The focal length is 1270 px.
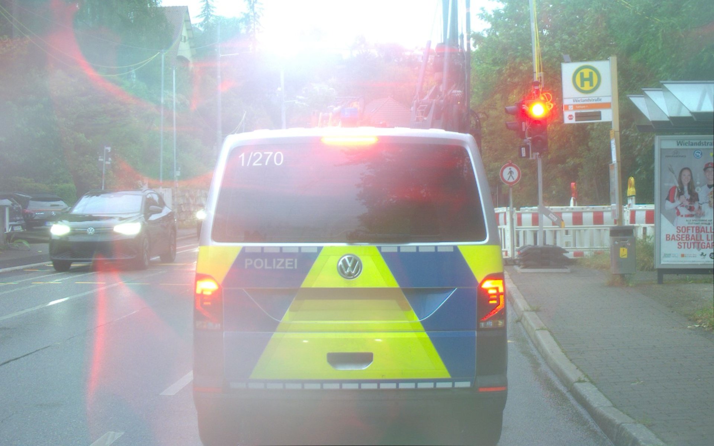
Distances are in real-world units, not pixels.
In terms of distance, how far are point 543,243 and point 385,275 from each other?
58.2 feet

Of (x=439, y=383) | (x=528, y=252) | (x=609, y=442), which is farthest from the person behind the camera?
(x=528, y=252)

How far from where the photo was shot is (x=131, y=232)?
25090 mm

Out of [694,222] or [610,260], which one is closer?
[694,222]

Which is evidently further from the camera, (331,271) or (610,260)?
(610,260)

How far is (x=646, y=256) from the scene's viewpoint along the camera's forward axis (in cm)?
2238

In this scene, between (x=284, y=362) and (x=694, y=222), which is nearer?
(x=284, y=362)

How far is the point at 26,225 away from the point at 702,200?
21063 millimetres

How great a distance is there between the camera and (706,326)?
1374 cm

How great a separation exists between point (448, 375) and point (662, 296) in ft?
35.4

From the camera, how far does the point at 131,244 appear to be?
82.2ft

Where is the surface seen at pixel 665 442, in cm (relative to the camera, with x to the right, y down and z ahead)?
(181, 129, 742)

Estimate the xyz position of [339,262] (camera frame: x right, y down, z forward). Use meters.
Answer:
(-0.08, 0.24, 6.97)

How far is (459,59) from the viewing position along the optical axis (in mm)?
56804

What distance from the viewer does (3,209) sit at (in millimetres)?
31186

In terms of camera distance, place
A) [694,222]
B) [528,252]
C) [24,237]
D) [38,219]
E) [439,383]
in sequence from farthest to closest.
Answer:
[38,219], [24,237], [528,252], [694,222], [439,383]

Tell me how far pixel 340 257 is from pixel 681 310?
378 inches

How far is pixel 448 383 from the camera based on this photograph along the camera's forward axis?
6994mm

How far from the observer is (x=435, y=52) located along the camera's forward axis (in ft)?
188

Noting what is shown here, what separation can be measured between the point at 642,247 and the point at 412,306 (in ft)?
40.7

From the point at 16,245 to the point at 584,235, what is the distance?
50.0ft

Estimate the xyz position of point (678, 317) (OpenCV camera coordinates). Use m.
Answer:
(3.70, 1.12, 14.58)

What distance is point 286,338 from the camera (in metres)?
7.00
